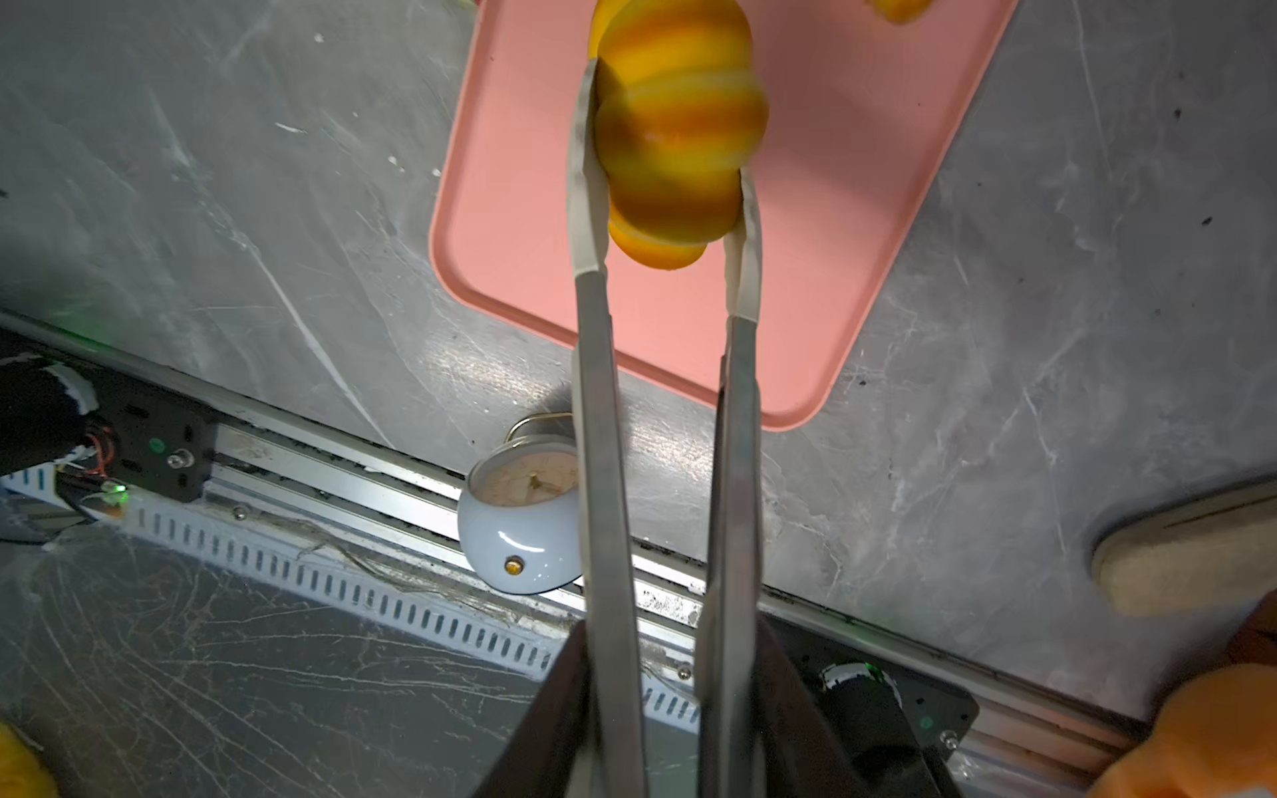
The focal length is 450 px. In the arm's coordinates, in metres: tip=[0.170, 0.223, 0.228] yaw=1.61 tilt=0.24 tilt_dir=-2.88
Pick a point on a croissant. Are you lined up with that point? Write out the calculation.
Croissant: at (674, 138)
Going straight down, the gripper lands at: (679, 390)
Gap right in the picture ≈ 0.001 m
Gap up in the picture ≈ 0.101 m
Picture right, in the arm's axes = (cos(yaw), sin(yaw)) = (cos(1.61), sin(1.61)) = (-0.039, 0.999)
Picture up, in the arm's axes = (-sin(yaw), cos(yaw)) = (-0.999, -0.039)
Move = gap right · picture right + gap up · picture up = 0.001 · (-0.039, 0.999) + 0.101 · (-0.999, -0.039) = (-0.101, -0.003) m
Target = tip + move = (0.170, 0.223) + (-0.101, -0.003) = (0.069, 0.220) m
Length of the move = √((-0.101)² + (-0.003)²) = 0.101 m
Lined up (within 0.02 m)? 0.101 ≥ 0.02, so no
